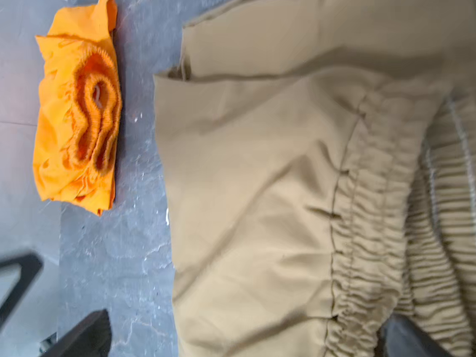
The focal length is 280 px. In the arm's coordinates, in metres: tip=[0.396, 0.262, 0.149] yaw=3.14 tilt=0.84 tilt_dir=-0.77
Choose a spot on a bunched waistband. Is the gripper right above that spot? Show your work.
Bunched waistband: pixel (356, 218)
Spot straight below the gripper: (348, 261)
Offset right in the picture ≈ 0.009 m
Offset up in the picture ≈ 0.026 m
Picture right, in the arm's axes = (cos(yaw), sin(yaw)) = (cos(3.14), sin(3.14)) = (-1.000, 0.002)
Picture up, in the arm's axes = (-sin(yaw), cos(yaw)) = (-0.002, -1.000)
Move = offset right * picture right + offset up * picture up = 0.009 * (-1.000, 0.002) + 0.026 * (-0.002, -1.000) = (-0.009, -0.026) m
Target = tip + move = (0.396, 0.262) + (-0.009, -0.026) = (0.387, 0.236) m
Length of the move = sqrt((-0.009)^2 + (-0.026)^2) = 0.028 m
Lined up (within 0.02 m)? 0.028 >= 0.02, so no
